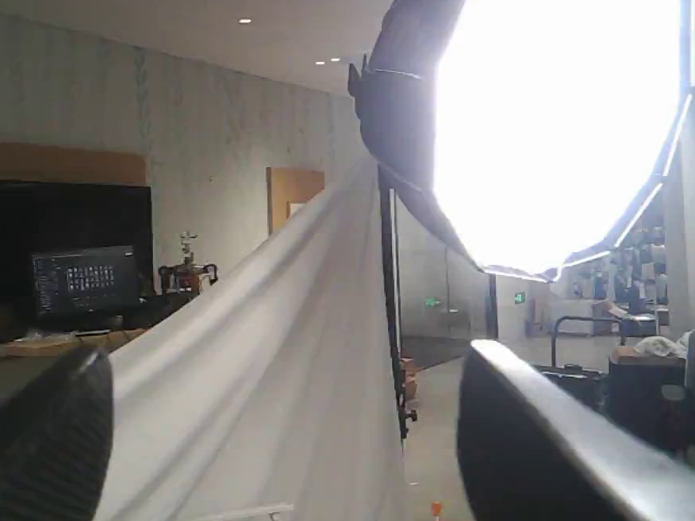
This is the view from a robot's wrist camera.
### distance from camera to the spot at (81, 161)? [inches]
171 inches.

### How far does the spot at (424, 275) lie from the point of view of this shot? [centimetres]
733 centimetres.

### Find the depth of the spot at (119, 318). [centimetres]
396 centimetres.

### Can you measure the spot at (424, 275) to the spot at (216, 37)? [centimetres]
347 centimetres.

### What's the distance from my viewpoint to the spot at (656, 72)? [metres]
1.70 metres.

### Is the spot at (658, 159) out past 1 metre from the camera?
Yes.

